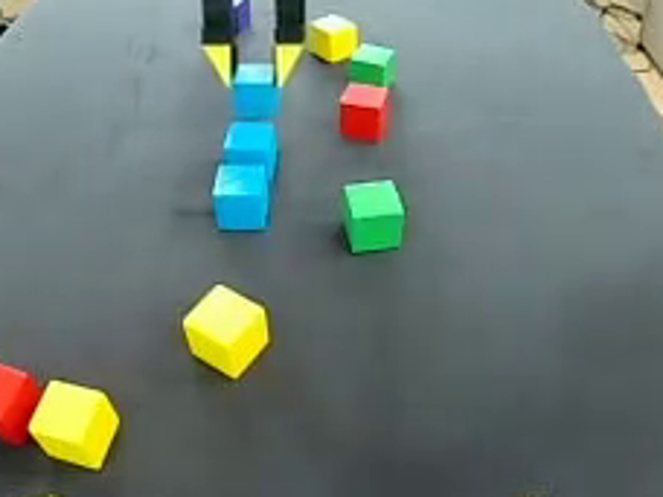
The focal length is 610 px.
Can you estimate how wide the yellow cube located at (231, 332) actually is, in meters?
About 0.040 m.

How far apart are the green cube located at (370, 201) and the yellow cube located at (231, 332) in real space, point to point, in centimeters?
About 12.0 cm.

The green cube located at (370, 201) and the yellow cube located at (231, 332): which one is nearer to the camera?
The yellow cube.

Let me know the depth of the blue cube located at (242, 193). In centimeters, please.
About 36.9 cm.

